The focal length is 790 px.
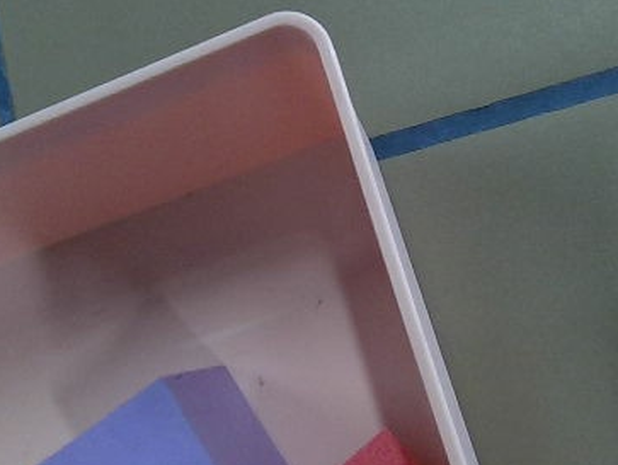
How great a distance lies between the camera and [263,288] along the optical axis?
323 millimetres

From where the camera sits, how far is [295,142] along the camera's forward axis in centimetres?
31.4

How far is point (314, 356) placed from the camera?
315 mm

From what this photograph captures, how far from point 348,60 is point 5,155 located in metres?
0.142

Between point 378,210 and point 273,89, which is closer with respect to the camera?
point 378,210

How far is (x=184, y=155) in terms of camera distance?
29.3cm

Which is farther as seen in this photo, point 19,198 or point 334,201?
point 334,201

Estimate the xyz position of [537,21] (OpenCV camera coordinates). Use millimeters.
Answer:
(91, -84, 309)

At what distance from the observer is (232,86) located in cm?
24.8

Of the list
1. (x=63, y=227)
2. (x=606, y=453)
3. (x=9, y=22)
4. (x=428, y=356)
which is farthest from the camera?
(x=9, y=22)

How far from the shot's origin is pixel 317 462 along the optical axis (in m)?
0.310

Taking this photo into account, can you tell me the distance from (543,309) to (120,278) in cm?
17.5

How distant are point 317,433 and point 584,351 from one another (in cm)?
10.8

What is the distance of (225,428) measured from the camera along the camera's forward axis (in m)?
0.283

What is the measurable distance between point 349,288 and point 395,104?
0.253ft

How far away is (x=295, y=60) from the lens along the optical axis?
0.786 ft

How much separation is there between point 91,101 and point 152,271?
0.116 m

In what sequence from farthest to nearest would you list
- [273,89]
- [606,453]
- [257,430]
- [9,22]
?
[9,22], [257,430], [606,453], [273,89]

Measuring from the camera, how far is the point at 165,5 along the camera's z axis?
35.0 cm

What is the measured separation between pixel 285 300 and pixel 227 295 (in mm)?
25

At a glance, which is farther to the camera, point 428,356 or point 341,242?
point 341,242

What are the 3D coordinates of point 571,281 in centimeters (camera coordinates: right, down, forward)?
(10.0, 1.9, 29.5)

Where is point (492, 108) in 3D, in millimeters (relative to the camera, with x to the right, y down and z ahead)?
(73, -49, 309)
